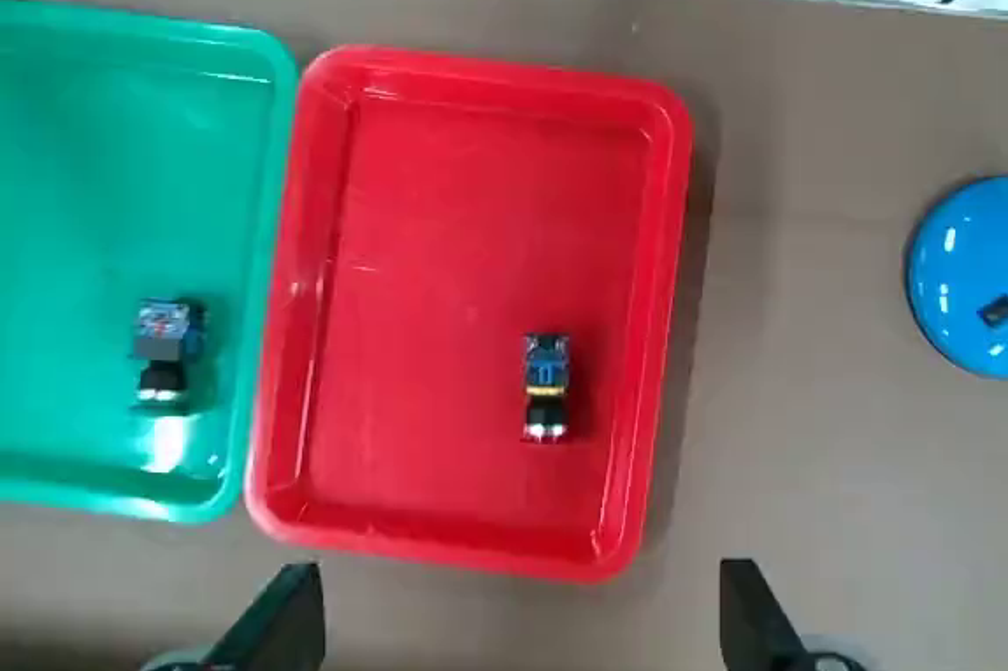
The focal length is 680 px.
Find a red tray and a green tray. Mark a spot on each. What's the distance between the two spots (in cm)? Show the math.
Red tray: pixel (478, 206), depth ≈ 47.6 cm
Green tray: pixel (146, 123), depth ≈ 47.9 cm
Offset across the image ≈ 24.4 cm
Depth offset = 47.9 − 47.6 = 0.3 cm
Total distance = √(offset across the image² + depth offset²) = √(24.4² + 0.3²) = 24.4 cm
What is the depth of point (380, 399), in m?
0.474
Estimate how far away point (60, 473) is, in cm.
46.4
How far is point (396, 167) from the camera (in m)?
0.476
